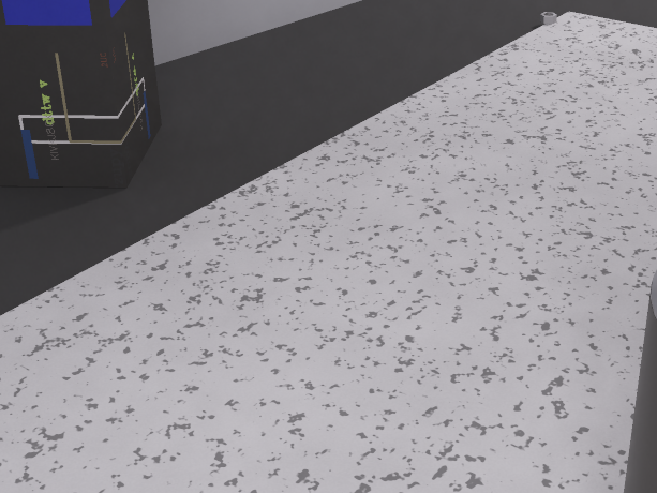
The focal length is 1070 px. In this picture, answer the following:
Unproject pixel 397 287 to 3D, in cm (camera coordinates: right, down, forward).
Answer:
(2.7, 1.6, 42.5)

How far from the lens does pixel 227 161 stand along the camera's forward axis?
0.538 metres

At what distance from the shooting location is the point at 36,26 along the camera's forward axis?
47.7 centimetres

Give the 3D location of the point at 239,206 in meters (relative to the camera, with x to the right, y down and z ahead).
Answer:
(-0.041, -0.018, 0.489)

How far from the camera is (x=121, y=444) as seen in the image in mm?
348

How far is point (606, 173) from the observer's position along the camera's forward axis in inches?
20.00

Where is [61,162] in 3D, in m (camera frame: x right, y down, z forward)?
(-0.126, -0.040, 0.510)

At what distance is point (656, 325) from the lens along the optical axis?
0.702 ft

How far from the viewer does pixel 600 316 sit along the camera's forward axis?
1.320 feet

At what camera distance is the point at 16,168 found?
1.686 feet

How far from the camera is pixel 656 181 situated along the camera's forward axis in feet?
1.636

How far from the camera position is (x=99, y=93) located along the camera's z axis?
0.491 m
